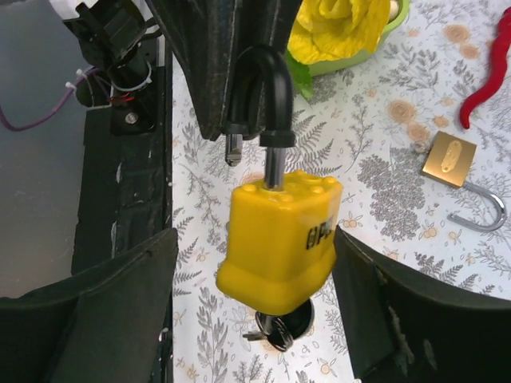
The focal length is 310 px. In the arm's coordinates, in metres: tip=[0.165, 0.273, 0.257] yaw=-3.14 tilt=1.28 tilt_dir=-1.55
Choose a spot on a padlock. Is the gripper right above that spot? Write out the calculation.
Padlock: pixel (279, 261)
Spot straight below the gripper: (252, 235)
Offset right in the image ≈ 0.012 m
Offset up in the image ≈ -0.024 m
Image right, in the arm's axes = (cos(yaw), sin(yaw)) = (cos(-3.14), sin(-3.14)) = (-1.000, -0.002)
Image up, in the arm's axes = (-sin(yaw), cos(yaw)) = (0.002, -1.000)
Move = offset right * image right + offset up * image up = 0.012 * (-1.000, -0.002) + (-0.024) * (0.002, -1.000) = (-0.012, 0.024) m
New position = tip + move = (0.165, 0.273) + (-0.012, 0.024) = (0.153, 0.297) m
Distance to move = sqrt((-0.012)^2 + 0.024^2) = 0.027 m
Lined up (within 0.02 m)? 0.027 >= 0.02, so no
